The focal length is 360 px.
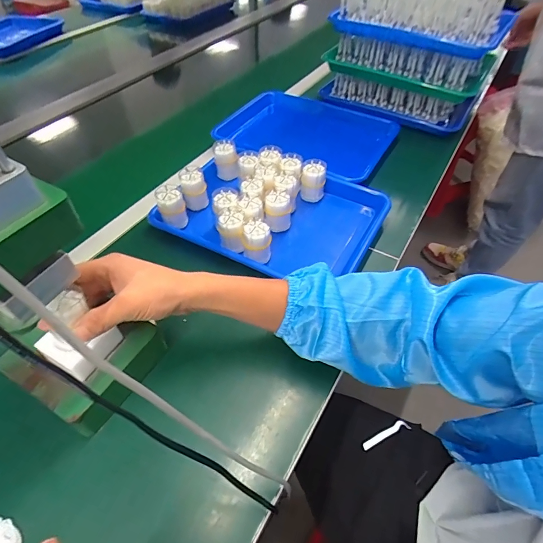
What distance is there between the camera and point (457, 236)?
5.791 ft

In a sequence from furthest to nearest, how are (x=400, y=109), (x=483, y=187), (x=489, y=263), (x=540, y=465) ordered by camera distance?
(x=483, y=187) → (x=489, y=263) → (x=400, y=109) → (x=540, y=465)

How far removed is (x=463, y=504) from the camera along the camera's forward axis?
0.426 meters

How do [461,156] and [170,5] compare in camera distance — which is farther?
[461,156]

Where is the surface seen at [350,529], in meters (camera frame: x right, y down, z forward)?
(0.103, 0.337, 0.473)

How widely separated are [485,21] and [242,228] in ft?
2.184

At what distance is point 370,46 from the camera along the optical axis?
2.588 feet

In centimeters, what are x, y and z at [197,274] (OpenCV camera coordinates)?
(-7.8, 0.4, 38.2)

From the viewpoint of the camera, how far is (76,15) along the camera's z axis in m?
1.697

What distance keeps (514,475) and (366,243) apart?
0.366 meters

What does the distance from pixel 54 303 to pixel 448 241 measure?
5.959 ft

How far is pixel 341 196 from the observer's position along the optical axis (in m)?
0.636

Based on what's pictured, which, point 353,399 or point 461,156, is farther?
point 461,156

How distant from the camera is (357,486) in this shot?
490 millimetres

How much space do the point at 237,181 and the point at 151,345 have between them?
0.359 m

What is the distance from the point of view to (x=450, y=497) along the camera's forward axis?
0.436 meters

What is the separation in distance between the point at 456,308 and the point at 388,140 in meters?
0.543

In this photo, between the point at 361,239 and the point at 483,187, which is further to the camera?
the point at 483,187

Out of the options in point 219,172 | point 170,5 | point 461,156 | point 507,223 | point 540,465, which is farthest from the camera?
point 461,156

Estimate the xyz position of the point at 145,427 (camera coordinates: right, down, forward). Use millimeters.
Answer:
(-81, 100, 232)

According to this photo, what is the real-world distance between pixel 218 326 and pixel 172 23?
4.663 feet

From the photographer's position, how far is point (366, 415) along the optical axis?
0.551 m

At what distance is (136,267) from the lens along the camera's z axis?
371 mm
